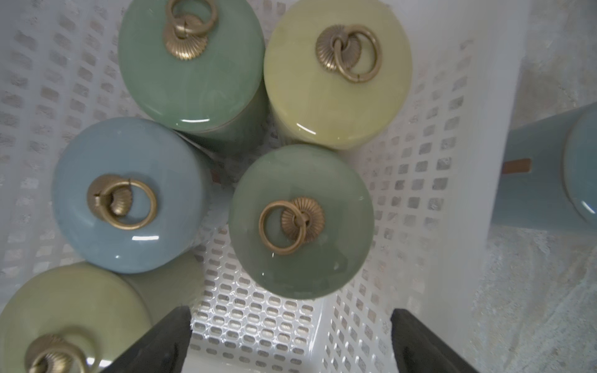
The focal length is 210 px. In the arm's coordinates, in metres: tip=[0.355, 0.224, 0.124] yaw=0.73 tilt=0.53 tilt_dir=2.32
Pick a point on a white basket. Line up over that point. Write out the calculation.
White basket: pixel (428, 167)
Spot straight below the gripper: (291, 300)
Gap right in the picture ~ 0.078 m
Gap up in the picture ~ 0.068 m
Picture right, in the arm's axes = (cos(yaw), sin(yaw)) = (cos(0.73), sin(0.73)) = (0.745, 0.667)
Picture up, in the arm's axes = (-sin(yaw), cos(yaw)) = (-0.667, 0.745)
Move = gap right * picture right + gap up * picture up = 0.078 * (0.745, 0.667) + 0.068 * (-0.667, 0.745) = (0.013, 0.103) m
New position = tip + move = (0.355, 0.224) + (0.013, 0.103) = (0.368, 0.327) m
Distance to move = sqrt(0.013**2 + 0.103**2) = 0.104 m
Lined up before moving (within 0.02 m)? 0.104 >= 0.02, so no
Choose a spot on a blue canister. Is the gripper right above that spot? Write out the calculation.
Blue canister: pixel (141, 193)
Spot straight below the gripper: (291, 300)
Gap right in the picture ~ -0.079 m
Gap up in the picture ~ 0.052 m
Picture right, in the arm's axes = (cos(yaw), sin(yaw)) = (cos(0.73), sin(0.73)) = (0.745, 0.667)
Picture up, in the arm's axes = (-sin(yaw), cos(yaw)) = (-0.667, 0.745)
Move = gap right * picture right + gap up * picture up = -0.079 * (0.745, 0.667) + 0.052 * (-0.667, 0.745) = (-0.094, -0.014) m
New position = tip + move = (0.355, 0.224) + (-0.094, -0.014) = (0.261, 0.210) m
Distance to move = sqrt((-0.094)**2 + (-0.014)**2) = 0.095 m
Lined up (within 0.02 m)? 0.095 >= 0.02, so no
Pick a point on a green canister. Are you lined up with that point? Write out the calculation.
Green canister: pixel (191, 45)
Spot straight below the gripper: (291, 300)
Gap right in the picture ~ -0.054 m
Gap up in the picture ~ 0.123 m
Picture right, in the arm's axes = (cos(yaw), sin(yaw)) = (cos(0.73), sin(0.73)) = (0.745, 0.667)
Picture up, in the arm's axes = (-sin(yaw), cos(yaw)) = (-0.667, 0.745)
Move = gap right * picture right + gap up * picture up = -0.054 * (0.745, 0.667) + 0.123 * (-0.667, 0.745) = (-0.122, 0.056) m
New position = tip + move = (0.355, 0.224) + (-0.122, 0.056) = (0.233, 0.280) m
Distance to move = sqrt((-0.122)**2 + 0.056**2) = 0.134 m
Lined up (within 0.02 m)? 0.134 >= 0.02, so no
